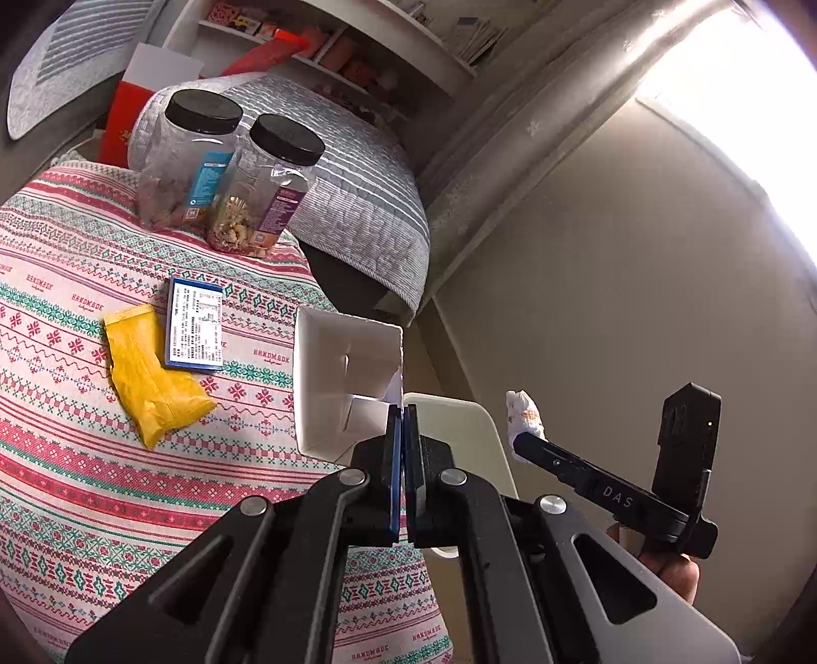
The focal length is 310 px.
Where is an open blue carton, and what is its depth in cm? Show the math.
Location: (347, 387)
Opposite edges: (347, 315), (347, 451)
Apparent size = 451 - 315 = 136 px
Real size ≈ 6.2 cm
Distance = focal length × real size / apparent size = 310 × 6.2 / 136 = 14.1 cm
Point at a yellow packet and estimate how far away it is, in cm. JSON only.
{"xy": [148, 378], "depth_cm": 19.5}
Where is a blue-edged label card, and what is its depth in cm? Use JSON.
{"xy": [196, 325], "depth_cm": 24.5}
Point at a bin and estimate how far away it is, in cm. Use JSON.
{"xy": [469, 433], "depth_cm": 52.4}
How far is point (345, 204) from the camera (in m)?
0.438
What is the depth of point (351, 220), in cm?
45.9
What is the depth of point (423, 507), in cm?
7.2
